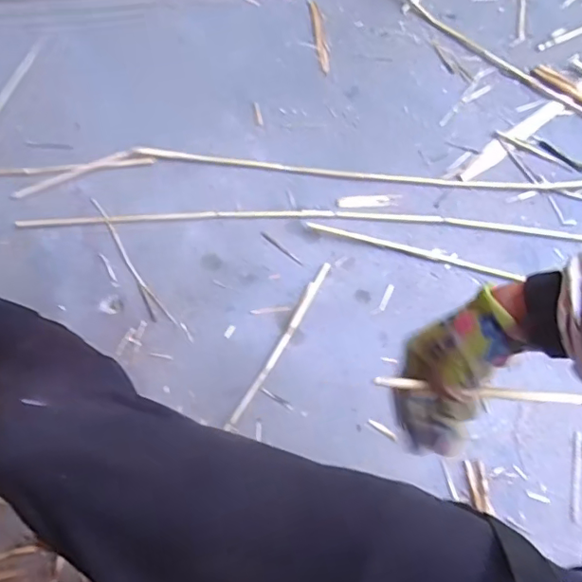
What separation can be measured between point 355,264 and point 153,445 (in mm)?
501

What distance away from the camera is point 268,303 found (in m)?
0.770

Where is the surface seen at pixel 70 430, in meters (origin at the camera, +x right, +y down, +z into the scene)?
(-0.138, 0.088, 0.333)

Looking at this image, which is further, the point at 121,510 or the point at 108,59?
the point at 108,59

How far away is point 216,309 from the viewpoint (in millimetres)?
770

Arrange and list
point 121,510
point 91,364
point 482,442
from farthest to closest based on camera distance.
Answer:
point 482,442
point 91,364
point 121,510

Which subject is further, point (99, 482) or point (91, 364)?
point (91, 364)

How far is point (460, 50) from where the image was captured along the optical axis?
899 mm

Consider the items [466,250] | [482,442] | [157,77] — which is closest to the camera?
[482,442]

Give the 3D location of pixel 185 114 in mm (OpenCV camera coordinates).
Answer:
(-173, -289, 867)

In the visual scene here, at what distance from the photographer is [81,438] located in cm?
33.1

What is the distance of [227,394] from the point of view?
0.733 metres

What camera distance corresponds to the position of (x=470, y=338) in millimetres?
374

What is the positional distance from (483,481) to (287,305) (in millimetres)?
354

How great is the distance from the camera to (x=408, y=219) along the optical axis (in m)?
0.810

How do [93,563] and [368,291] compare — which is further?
[368,291]

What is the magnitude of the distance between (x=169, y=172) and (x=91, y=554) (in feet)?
2.006

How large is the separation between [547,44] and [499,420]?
2.099 ft

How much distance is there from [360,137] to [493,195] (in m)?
0.228

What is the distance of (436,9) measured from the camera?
921mm

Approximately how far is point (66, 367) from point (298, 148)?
1.871 ft

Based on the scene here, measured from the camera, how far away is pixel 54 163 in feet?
2.716

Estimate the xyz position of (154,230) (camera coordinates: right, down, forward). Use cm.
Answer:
(-20.5, -9.1, 80.1)
